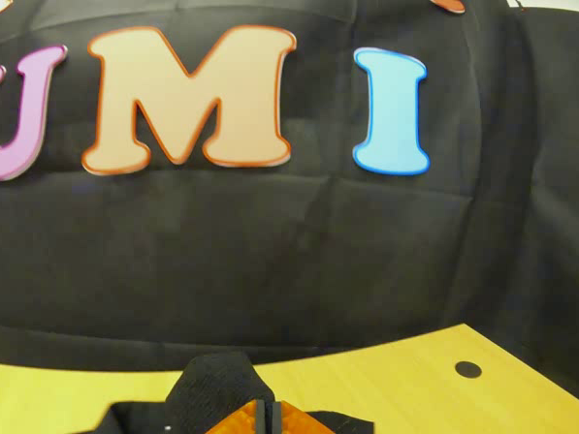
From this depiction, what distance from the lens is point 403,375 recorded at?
0.369m

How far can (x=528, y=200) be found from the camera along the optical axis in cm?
50.7

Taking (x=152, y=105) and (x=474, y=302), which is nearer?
(x=152, y=105)

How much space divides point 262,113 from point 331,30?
0.223 metres

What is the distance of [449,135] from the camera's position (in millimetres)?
475

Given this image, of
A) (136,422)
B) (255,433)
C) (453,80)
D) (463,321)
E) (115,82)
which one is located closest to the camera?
(255,433)

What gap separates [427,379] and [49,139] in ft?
2.416

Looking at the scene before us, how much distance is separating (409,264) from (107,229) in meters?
0.510

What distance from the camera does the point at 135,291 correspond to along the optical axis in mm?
446

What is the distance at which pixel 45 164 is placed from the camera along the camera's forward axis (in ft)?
1.275

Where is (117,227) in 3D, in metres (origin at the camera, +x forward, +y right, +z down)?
(0.428, -0.267, 0.010)

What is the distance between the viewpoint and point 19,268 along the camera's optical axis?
391 millimetres

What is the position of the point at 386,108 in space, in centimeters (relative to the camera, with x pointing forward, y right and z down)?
(46.0, 15.8, -20.5)

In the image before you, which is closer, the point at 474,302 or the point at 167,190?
the point at 167,190

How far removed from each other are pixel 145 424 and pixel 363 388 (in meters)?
0.285

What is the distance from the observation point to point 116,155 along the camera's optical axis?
412 mm

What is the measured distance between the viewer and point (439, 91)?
464 millimetres

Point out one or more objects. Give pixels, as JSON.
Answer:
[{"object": "table", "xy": [525, 430]}, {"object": "sleeve cuff", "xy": [217, 383]}]
